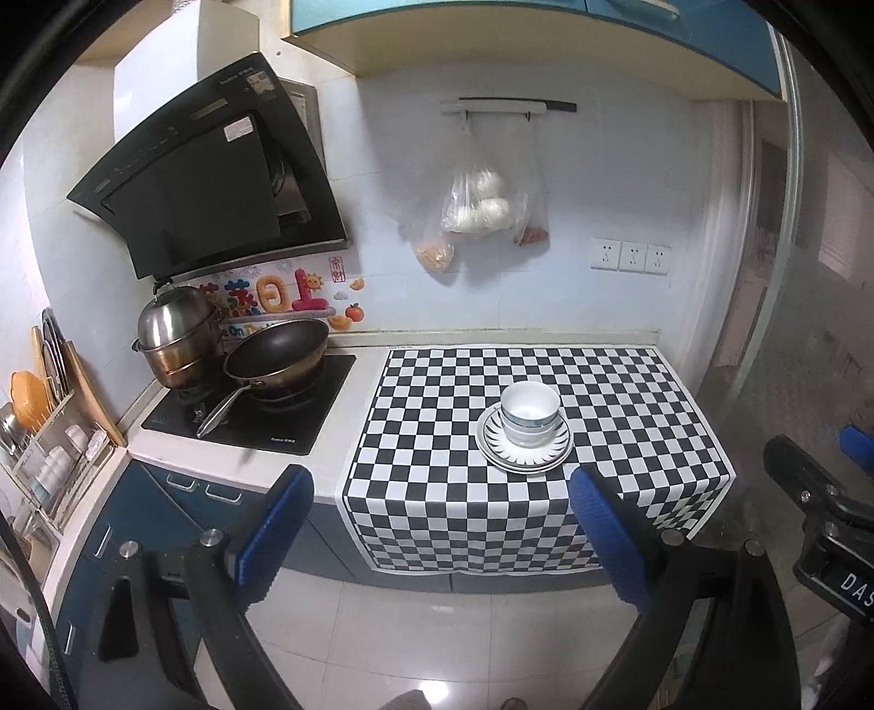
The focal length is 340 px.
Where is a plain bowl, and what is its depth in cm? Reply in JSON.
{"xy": [529, 403], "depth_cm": 66.6}
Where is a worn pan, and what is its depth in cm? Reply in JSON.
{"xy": [277, 356], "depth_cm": 96.8}
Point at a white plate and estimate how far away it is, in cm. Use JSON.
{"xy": [517, 459], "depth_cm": 66.3}
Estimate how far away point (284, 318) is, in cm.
111.0
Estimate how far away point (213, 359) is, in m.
0.930
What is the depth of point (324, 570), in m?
1.070
